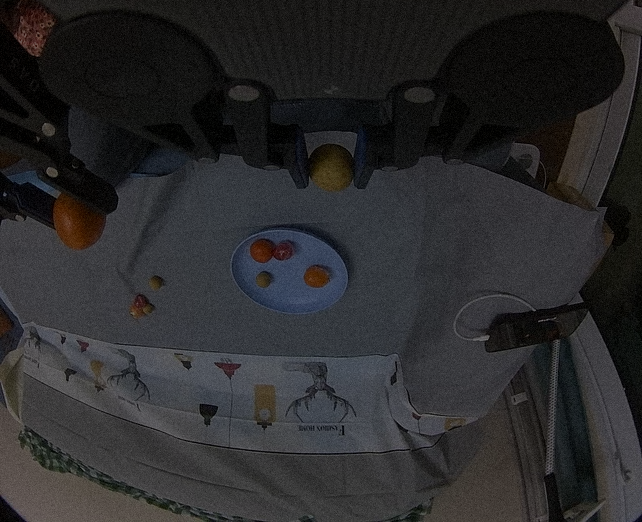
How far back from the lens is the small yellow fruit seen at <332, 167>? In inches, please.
around 5.0 inches

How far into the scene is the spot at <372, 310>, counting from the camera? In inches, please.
around 23.2 inches

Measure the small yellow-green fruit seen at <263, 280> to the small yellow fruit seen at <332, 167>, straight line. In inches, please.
around 16.2 inches

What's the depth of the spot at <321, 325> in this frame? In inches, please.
around 24.7 inches

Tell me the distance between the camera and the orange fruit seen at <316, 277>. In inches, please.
around 19.4 inches

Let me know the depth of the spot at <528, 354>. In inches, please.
around 16.1 inches

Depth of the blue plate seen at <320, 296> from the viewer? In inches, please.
around 21.5 inches

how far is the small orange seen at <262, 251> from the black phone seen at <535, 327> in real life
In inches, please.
around 16.6 inches

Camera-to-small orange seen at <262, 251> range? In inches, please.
around 18.2 inches

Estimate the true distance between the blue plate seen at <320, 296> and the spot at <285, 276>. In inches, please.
around 3.1 inches

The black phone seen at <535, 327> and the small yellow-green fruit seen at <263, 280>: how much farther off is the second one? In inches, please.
around 7.2 inches

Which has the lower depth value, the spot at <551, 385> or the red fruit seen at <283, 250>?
the red fruit seen at <283, 250>

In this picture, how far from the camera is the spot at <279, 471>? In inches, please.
around 24.9 inches

